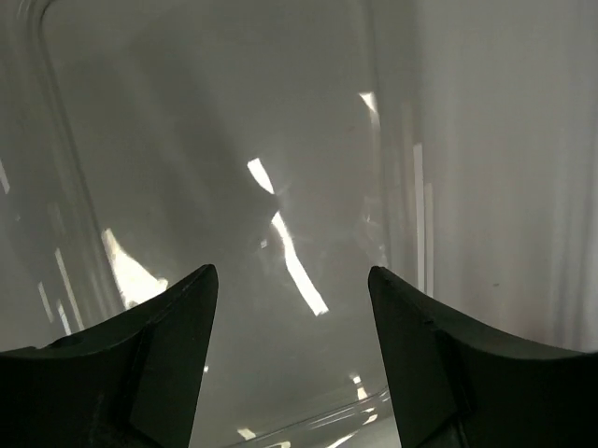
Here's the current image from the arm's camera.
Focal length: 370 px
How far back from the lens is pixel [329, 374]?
In this image, the depth of pixel [329, 374] is roughly 276mm.
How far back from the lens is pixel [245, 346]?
In this image, the depth of pixel [245, 346] is roughly 250mm.
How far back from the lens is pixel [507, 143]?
In this image, the depth of pixel [507, 143] is roughly 281mm.
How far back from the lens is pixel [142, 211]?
In this image, the depth of pixel [142, 211] is roughly 212mm.
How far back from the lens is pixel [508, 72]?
In this image, the depth of pixel [508, 72] is roughly 268mm.
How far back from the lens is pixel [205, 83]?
In this image, the depth of pixel [205, 83] is roughly 208mm.
